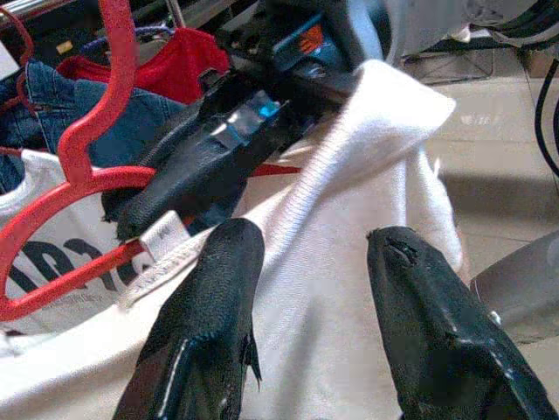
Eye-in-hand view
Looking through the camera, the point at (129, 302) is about 0.119 m away.
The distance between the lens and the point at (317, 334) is 0.149 m.
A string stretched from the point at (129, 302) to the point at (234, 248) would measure 0.058 m.
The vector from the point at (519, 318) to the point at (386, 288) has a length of 0.323 m.
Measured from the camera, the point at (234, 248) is 0.082 m away.
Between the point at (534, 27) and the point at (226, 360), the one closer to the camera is the point at (226, 360).
